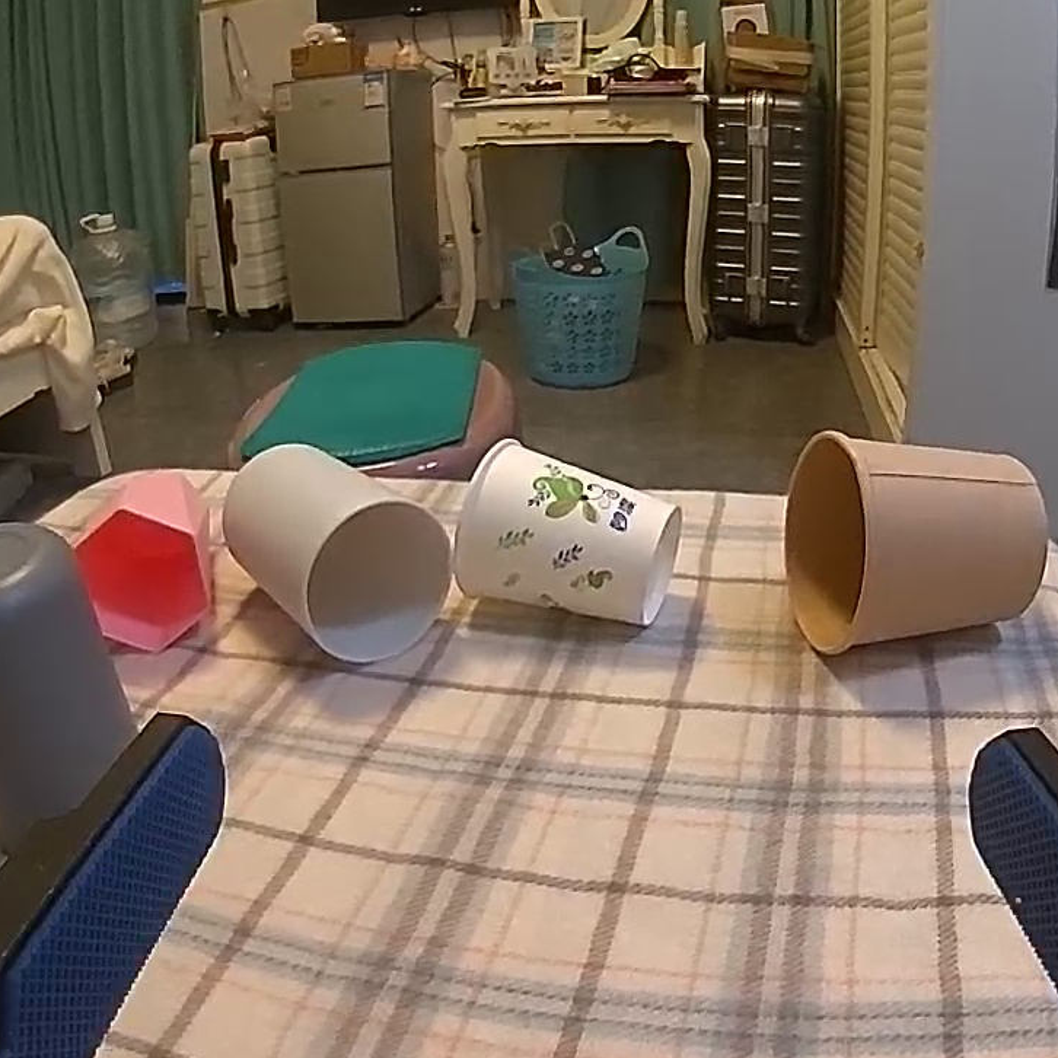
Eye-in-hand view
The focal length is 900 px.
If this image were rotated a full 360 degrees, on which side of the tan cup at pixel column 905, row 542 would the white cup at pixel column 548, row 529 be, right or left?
left
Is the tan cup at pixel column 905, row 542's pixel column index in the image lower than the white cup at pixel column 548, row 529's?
no
